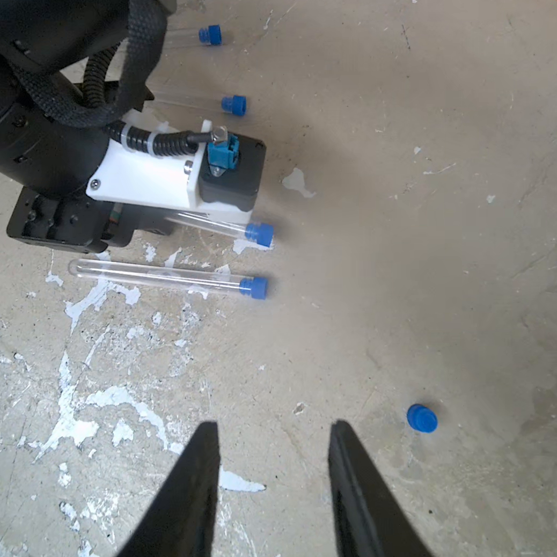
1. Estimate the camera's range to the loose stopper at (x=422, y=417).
24.3 centimeters.
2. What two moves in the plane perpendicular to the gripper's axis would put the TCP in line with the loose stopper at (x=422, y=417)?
Right 10.0 centimeters / down 12.2 centimeters.
